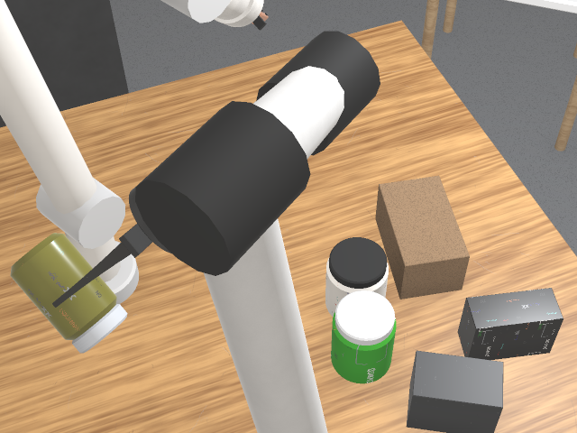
**Does the gap between the lens and the point at <196, 2> exceed 60cm?
1. No
2. Yes**
2. Yes

**What distance separates the point at <213, 344> from the camera?
1. 121.0cm
2. 193.7cm
3. 75.5cm**
1. 121.0cm

**camera to the jar seen at <57, 278> distance pls
1. 39.5cm
2. 316.7cm
3. 79.0cm
4. 158.2cm**
3. 79.0cm

**I wonder if the box seen at <454, 393> is further away from the camera than the point at <45, 43>.
1. Yes
2. No**
2. No

**the depth at the point at <243, 380>?
1. 62.8cm
2. 37.2cm**
1. 62.8cm

**How far back from the lens is the point at <212, 368>?
1. 66.2cm
2. 118.6cm
3. 212.6cm**
2. 118.6cm

**From the camera's point of view, is the point at <421, 130> more than 80cm away?
1. No
2. Yes**
2. Yes

**Camera-to-point at <241, 335> range?
1. 120.1cm
2. 28.1cm
3. 58.1cm**
3. 58.1cm

